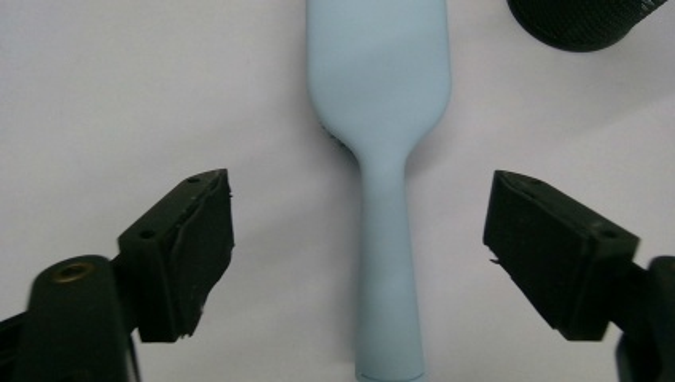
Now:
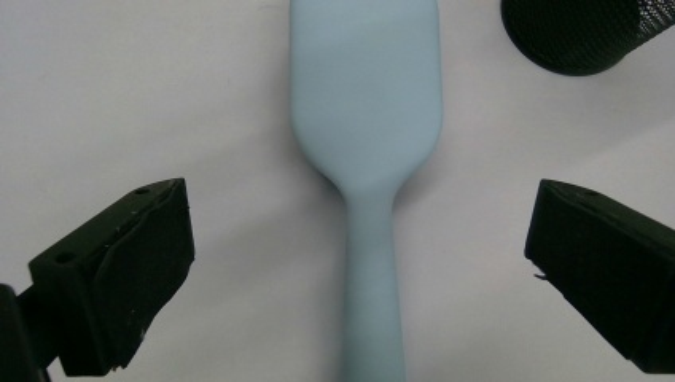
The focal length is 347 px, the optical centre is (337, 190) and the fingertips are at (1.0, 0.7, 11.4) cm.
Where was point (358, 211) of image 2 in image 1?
[371, 170]
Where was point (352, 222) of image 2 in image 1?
[366, 180]
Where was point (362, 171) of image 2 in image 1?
[374, 132]
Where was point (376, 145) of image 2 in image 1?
[388, 108]
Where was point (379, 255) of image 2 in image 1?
[391, 206]
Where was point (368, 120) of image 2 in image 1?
[380, 84]
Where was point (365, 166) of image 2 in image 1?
[377, 128]
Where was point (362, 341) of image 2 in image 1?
[377, 296]
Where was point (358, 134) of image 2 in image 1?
[371, 97]
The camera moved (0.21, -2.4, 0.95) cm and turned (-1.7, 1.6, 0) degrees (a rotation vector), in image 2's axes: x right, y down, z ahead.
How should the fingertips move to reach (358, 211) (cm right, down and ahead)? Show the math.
Same point in image 1: (371, 170)
Lens distortion: small
With the camera's turn undone = (371, 170) rotated by (1.7, -1.6, 0) degrees = (361, 160)
Disparity in y = 160 - 211 = -51 px
Pixels from centre = 160 - 190 = -30 px
Depth = (focal length * move down - pixels from centre * move ahead) / disparity = (347 * (-2.4) - (-30) * 0.95) / (-51) = (-832.8 - (-28.5)) / (-51) = -804.3 / (-51) = 15.8 cm
Right of the camera = (x - centre x) * depth / focal length = (358 - 337) * 15.8 / 347 = 1.0 cm
Down from the camera = (y - centre y) * depth / focal length = (211 - 190) * 15.8 / 347 = 1.0 cm
Offset = (right, down, depth) - fingertips = (1.0, 1.0, 15.8) - (1.0, 0.7, 11.4) = (0.0, 0.3, 4.4) cm
Would the fingertips close on that exact spot? no
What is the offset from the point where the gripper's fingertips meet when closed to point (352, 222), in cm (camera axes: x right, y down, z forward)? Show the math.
Same point in image 1: (366, 180)
Lens distortion: small
With the camera's turn undone = (366, 180) rotated by (1.7, -1.6, 0) degrees = (356, 170)
Disparity in y = 170 - 222 = -52 px
Pixels from centre = 170 - 190 = -20 px
Depth = (focal length * move down - pixels from centre * move ahead) / disparity = (347 * (-2.4) - (-20) * 0.95) / (-52) = (-832.8 - (-19)) / (-52) = -813.8 / (-52) = 15.6 cm
Right of the camera = (x - centre x) * depth / focal length = (352 - 337) * 15.6 / 347 = 0.7 cm
Down from the camera = (y - centre y) * depth / focal length = (222 - 190) * 15.6 / 347 = 1.4 cm
Offset = (right, down, depth) - fingertips = (0.7, 1.4, 15.6) - (1.0, 0.7, 11.4) = (-0.3, 0.7, 4.2) cm
Would the fingertips close on that exact spot? no
